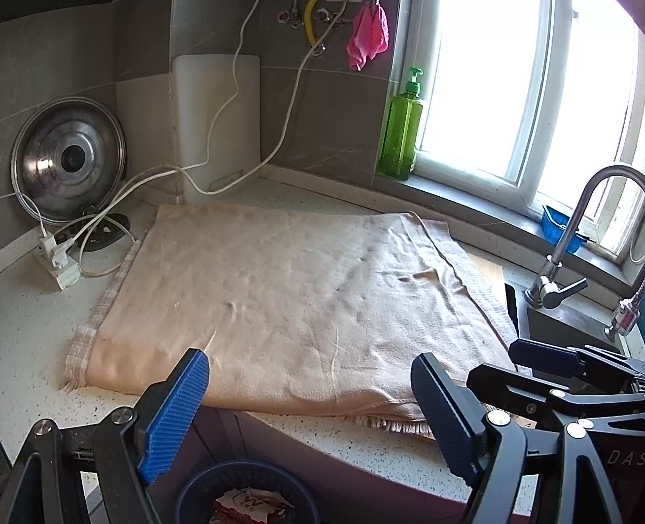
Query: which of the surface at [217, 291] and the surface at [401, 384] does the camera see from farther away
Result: The surface at [217, 291].
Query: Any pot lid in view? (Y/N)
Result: Y.
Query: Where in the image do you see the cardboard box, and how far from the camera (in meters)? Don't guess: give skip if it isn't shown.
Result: skip
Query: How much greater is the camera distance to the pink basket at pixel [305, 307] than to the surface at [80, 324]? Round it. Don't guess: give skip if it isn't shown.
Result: skip
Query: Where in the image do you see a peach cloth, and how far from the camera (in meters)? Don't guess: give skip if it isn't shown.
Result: [285, 297], 0.43 m
